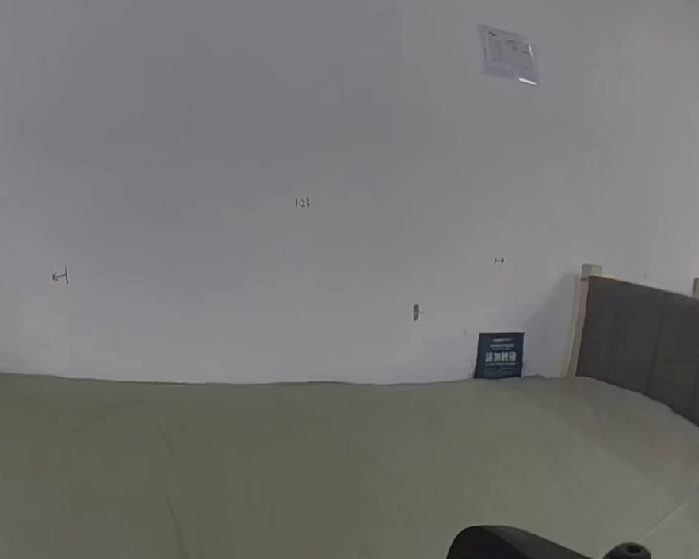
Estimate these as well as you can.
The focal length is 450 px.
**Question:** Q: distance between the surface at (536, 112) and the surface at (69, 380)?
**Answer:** 62 in.

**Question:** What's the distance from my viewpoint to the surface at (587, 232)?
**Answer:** 56 in.

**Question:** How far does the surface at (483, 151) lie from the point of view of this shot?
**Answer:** 51 in.

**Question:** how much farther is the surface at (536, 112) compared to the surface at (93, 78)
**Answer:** 14 in.

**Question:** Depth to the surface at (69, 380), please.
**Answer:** 38 in.

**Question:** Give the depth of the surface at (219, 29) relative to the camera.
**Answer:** 42 in.

